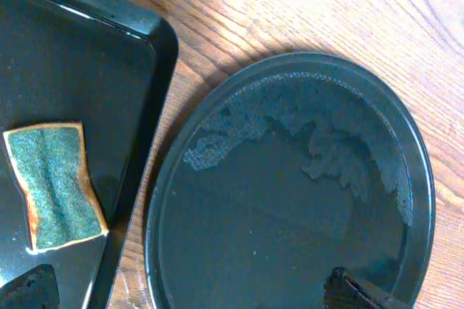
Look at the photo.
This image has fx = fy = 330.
- Would the small rectangular black tray at [20, 58] be on the left or right hand side of a person looking over the camera's shoulder?
= left
- If the camera turned toward the green sponge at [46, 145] and badly overshot, from which edge of the view would the green sponge leave, left or right?
= right
